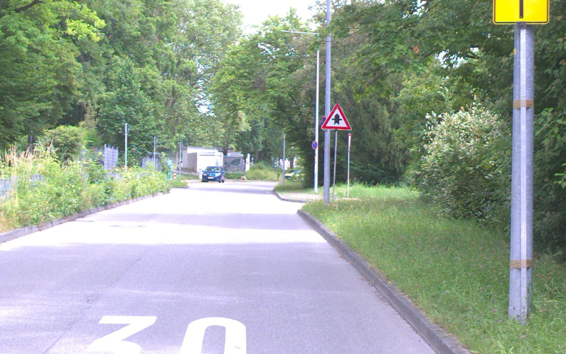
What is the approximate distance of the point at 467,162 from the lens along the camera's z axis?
23267mm

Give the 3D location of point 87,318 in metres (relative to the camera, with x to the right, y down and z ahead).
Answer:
(-1.79, 1.29, 12.03)

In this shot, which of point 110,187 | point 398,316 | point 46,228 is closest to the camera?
point 398,316

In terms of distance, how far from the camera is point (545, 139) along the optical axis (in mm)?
14588

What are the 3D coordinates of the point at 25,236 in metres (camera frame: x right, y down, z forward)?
(-4.48, 1.02, 22.77)

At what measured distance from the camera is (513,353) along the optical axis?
28.2 feet

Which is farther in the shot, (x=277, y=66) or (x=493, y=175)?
(x=277, y=66)

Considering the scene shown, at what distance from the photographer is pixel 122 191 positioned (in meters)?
37.8

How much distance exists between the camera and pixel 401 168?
69.9 m

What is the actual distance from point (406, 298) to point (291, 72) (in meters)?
65.3

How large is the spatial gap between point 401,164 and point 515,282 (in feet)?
189

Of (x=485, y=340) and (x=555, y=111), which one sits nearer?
(x=485, y=340)

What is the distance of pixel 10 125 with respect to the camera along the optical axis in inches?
2120

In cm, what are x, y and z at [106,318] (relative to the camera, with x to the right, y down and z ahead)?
(-164, 130, 1218)

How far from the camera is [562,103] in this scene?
14.8 metres

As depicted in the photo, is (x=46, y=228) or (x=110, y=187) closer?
(x=46, y=228)

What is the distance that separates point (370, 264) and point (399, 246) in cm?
50

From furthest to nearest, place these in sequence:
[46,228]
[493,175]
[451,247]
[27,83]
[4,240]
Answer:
[27,83] → [46,228] → [493,175] → [4,240] → [451,247]

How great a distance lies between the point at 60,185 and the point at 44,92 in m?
26.0

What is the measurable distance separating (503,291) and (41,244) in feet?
38.0

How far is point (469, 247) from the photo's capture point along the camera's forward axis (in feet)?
55.2

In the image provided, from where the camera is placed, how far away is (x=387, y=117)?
6867 cm

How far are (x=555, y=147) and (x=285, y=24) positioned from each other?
65157 millimetres
